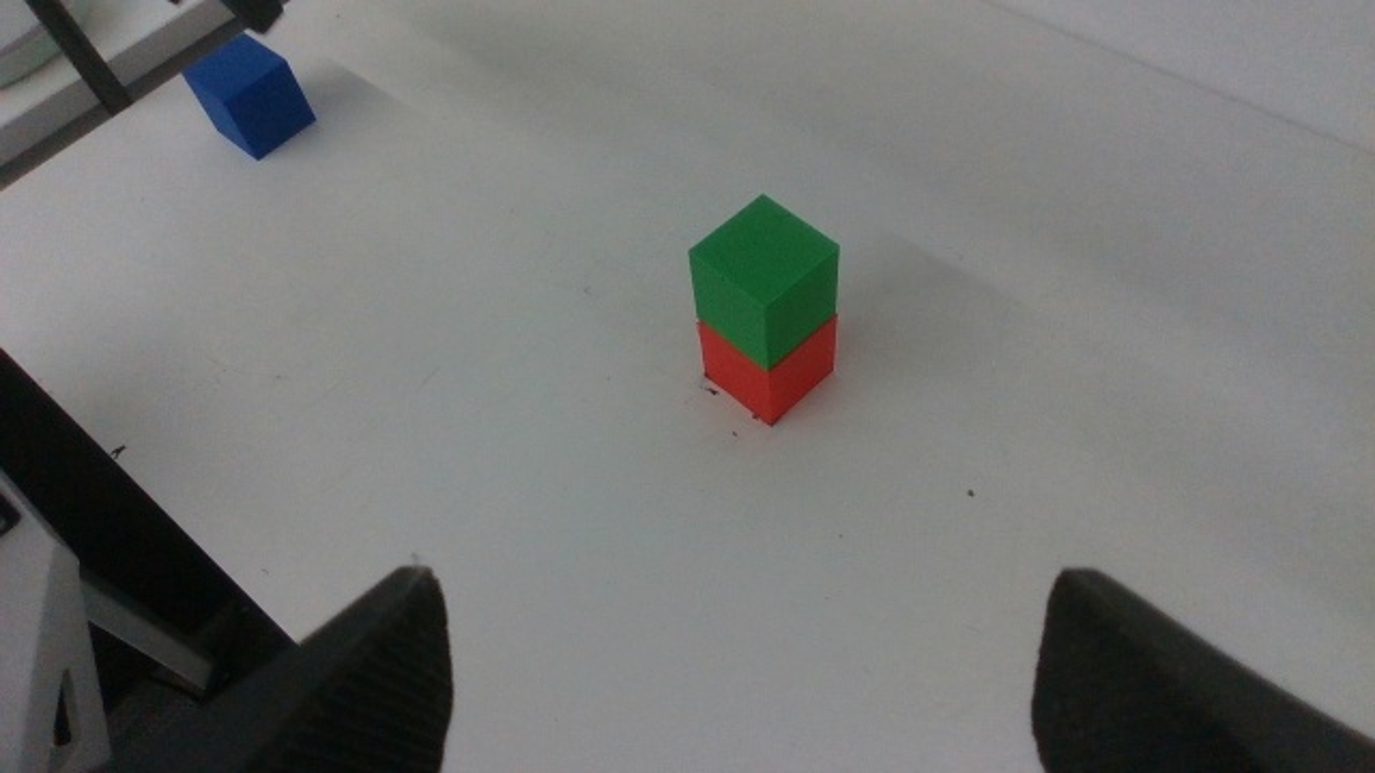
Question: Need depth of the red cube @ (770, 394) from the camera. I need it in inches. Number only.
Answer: 18.9

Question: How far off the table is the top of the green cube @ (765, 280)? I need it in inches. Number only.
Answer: 4.0

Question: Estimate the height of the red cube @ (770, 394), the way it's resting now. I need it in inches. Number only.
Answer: 1.8

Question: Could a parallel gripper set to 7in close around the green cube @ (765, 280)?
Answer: yep

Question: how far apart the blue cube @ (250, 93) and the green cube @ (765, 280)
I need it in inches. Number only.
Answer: 15.6

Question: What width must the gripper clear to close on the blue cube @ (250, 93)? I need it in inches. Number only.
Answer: 2.4

